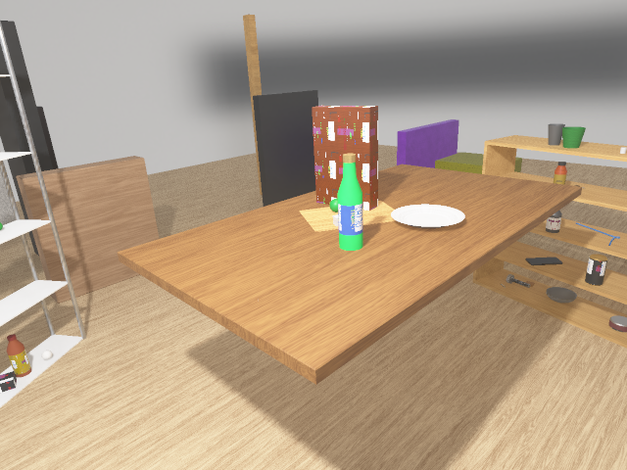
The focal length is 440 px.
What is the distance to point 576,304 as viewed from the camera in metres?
2.076

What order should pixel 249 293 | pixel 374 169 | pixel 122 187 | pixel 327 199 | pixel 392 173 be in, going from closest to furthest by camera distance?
pixel 249 293 → pixel 374 169 → pixel 327 199 → pixel 392 173 → pixel 122 187

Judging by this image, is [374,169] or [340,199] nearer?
[340,199]

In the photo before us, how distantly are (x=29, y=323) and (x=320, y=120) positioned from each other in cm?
183.9

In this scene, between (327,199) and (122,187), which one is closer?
(327,199)

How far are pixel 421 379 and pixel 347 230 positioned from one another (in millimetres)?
878

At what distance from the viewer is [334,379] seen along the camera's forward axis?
168.3 cm

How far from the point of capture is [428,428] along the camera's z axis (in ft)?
4.703

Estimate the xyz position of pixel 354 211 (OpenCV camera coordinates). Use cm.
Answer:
(9.6, -5.7, 104.2)

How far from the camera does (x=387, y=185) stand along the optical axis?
5.406 feet

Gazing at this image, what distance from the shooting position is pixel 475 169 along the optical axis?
2739 millimetres

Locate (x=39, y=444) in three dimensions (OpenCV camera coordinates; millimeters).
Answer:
(-907, 693, 1455)

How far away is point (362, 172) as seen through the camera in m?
1.339

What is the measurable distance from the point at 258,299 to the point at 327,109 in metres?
0.711

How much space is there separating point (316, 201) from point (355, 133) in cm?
27.6

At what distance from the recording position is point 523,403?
1.514m

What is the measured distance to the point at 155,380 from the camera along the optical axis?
173.1cm

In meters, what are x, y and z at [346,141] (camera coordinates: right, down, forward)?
(0.100, -0.285, 1.339)

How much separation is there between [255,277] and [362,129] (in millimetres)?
588

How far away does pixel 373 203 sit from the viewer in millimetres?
1379

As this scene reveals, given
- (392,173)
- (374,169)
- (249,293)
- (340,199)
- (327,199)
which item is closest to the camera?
(249,293)

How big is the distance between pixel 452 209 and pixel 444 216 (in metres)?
0.041
